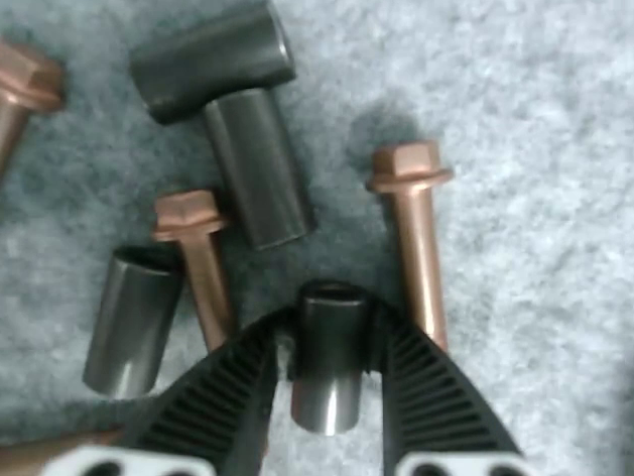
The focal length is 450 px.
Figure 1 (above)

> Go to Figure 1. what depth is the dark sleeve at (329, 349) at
Approximately 4.2 inches.
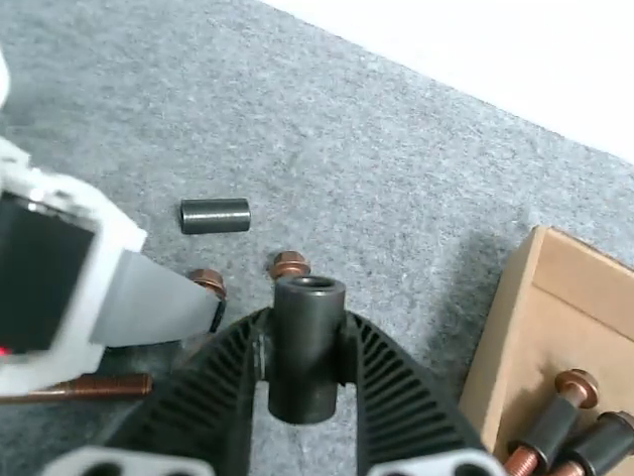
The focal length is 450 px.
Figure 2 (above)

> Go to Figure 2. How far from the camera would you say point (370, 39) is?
Approximately 16.7 inches.
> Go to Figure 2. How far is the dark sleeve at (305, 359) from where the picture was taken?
Approximately 4.6 inches.
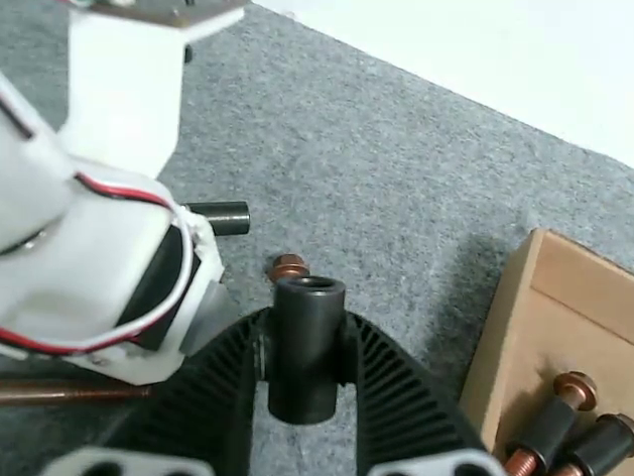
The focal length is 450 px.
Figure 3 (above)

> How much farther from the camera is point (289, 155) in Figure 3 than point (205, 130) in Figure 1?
7.5 inches.
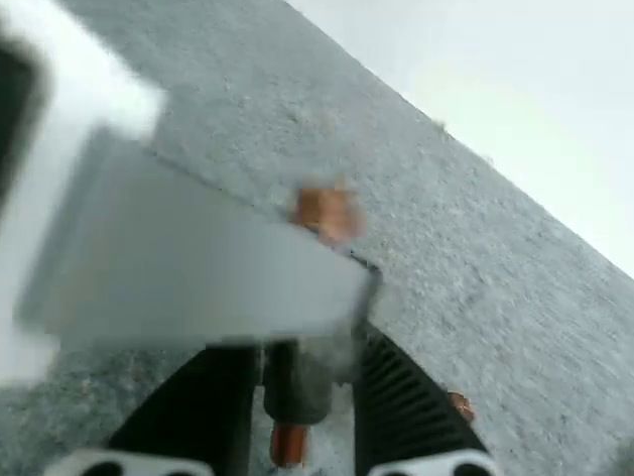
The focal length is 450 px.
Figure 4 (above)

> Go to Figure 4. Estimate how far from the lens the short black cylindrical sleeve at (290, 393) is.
Approximately 4.7 inches.
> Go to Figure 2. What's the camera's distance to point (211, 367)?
Approximately 3.9 inches.
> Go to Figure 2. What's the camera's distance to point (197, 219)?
Approximately 9.1 inches.
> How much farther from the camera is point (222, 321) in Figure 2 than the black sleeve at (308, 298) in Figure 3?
3.8 inches.
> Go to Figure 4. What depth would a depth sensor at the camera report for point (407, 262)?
Approximately 12.0 inches.
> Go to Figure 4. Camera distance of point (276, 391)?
Approximately 4.8 inches.
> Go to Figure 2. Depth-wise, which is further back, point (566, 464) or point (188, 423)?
Point (566, 464).
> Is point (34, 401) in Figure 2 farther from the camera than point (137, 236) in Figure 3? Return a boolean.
True
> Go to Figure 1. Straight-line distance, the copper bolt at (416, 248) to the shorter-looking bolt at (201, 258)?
Approximately 2.0 inches.
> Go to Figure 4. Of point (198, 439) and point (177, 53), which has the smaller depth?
Point (198, 439).
